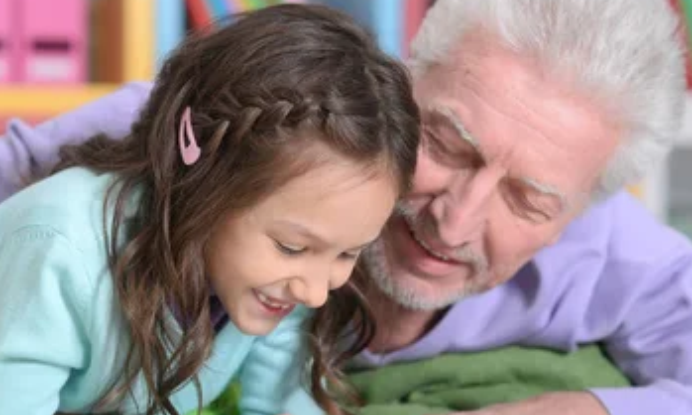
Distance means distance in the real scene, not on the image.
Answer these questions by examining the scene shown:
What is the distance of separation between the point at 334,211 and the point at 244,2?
2.08 metres

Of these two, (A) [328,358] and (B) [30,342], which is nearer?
(B) [30,342]

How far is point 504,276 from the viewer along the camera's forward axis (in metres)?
1.63

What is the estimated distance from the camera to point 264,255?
4.12 ft

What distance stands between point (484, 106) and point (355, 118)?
306 millimetres

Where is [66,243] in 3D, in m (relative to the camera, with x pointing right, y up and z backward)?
(-0.22, -0.03, -1.26)

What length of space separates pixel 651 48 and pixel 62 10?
180cm

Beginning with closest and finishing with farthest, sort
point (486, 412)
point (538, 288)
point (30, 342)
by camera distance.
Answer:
point (30, 342) → point (486, 412) → point (538, 288)

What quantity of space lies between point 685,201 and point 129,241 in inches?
107

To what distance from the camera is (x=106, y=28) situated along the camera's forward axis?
11.3 feet

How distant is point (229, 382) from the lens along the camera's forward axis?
1533 mm

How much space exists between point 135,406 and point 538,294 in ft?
1.74

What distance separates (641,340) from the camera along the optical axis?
1758 mm

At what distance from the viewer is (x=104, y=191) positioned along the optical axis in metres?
1.31

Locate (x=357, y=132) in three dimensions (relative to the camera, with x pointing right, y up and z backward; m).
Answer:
(0.01, 0.06, -1.26)

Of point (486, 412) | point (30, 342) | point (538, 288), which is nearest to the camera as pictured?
point (30, 342)

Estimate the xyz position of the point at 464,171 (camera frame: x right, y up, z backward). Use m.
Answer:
(0.11, 0.03, -1.56)

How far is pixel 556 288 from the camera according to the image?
173cm

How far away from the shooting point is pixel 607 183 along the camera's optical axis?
65.1 inches

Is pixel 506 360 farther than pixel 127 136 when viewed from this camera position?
Yes

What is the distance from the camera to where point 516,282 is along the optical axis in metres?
1.75

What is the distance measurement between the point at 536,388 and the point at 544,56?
1.17 ft

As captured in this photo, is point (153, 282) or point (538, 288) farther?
point (538, 288)
